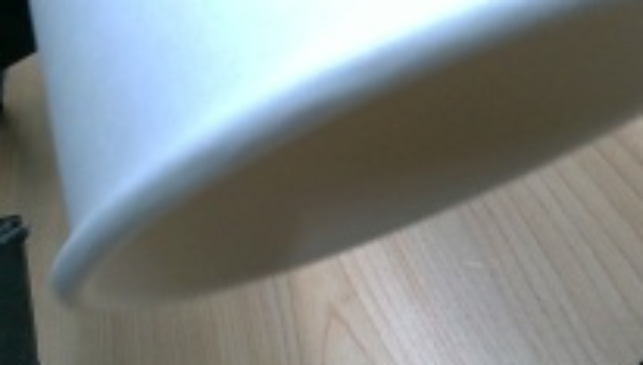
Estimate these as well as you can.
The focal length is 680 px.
The z-distance from the camera to the spot at column 572, row 350 is 208 millimeters.
Of the spot at column 10, row 257 and the spot at column 435, row 232, nearest the camera position is the spot at column 10, row 257.
The camera is separated from the spot at column 597, row 194 by 253 millimeters.
Of the spot at column 7, row 194 and the spot at column 1, row 254, the one with the larger depth is the spot at column 7, row 194.
From where the picture was taken, the spot at column 310, row 350 is about 215 millimeters away.
Straight-line distance, the spot at column 572, row 350 to the spot at column 1, row 254: 180 millimeters.
In the real scene, the spot at column 597, row 194 and the spot at column 10, row 257 are separated by 224 millimeters, point to point.
